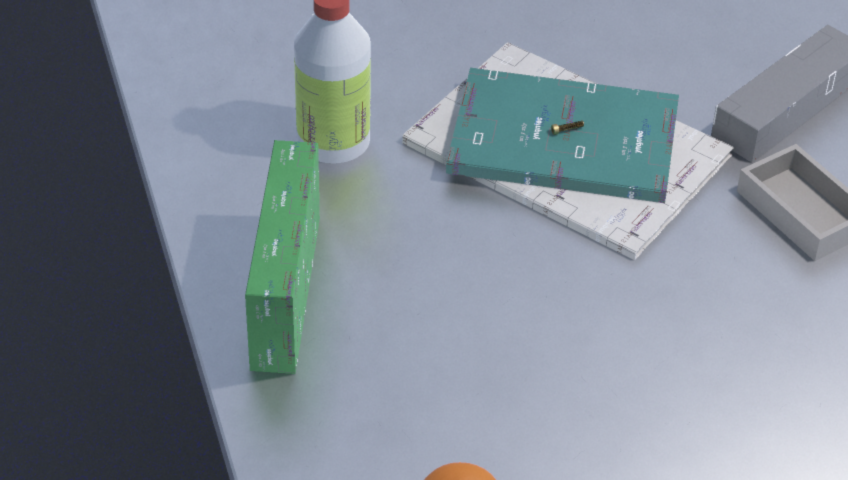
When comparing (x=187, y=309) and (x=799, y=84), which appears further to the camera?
(x=799, y=84)

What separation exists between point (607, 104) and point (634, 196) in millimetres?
110

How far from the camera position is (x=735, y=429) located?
145.9 centimetres

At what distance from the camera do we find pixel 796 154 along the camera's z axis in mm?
1655

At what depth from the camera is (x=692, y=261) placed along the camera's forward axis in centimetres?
158.8

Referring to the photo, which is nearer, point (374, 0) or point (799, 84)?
point (799, 84)

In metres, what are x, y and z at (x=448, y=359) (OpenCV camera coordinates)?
(0.019, 0.094, 1.503)

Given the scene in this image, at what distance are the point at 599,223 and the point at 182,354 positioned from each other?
105.0 cm

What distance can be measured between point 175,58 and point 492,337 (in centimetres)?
44.5

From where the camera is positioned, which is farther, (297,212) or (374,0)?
(374,0)

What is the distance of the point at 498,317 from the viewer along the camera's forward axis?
1537mm

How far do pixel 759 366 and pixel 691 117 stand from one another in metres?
0.30

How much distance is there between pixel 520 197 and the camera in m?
1.63

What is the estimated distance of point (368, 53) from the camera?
1.61 m

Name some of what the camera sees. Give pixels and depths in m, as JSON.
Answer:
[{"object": "book", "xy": [571, 158], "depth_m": 1.641}, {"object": "bolt", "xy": [566, 127], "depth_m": 1.660}]

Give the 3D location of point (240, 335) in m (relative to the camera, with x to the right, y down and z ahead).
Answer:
(-0.146, 0.076, 1.517)

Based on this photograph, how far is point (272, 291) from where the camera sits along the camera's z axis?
1431mm

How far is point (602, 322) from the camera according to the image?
1536 millimetres
